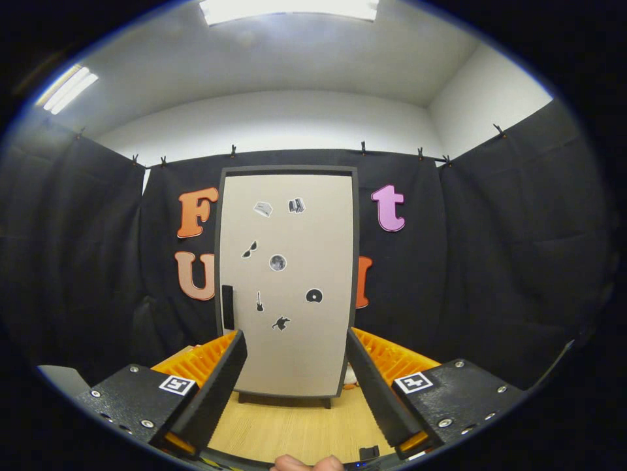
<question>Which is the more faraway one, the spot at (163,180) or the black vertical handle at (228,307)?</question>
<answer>the spot at (163,180)</answer>
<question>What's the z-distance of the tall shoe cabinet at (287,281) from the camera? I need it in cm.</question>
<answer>Depth: 53.2 cm.</answer>
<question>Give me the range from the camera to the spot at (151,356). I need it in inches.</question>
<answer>34.9 in from the camera.</answer>
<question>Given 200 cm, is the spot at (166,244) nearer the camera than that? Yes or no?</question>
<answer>Yes</answer>
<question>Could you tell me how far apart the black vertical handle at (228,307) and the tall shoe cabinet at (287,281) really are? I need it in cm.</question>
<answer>17.7 cm or so.</answer>
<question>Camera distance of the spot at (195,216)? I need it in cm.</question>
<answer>The spot at (195,216) sits about 117.7 cm away.</answer>
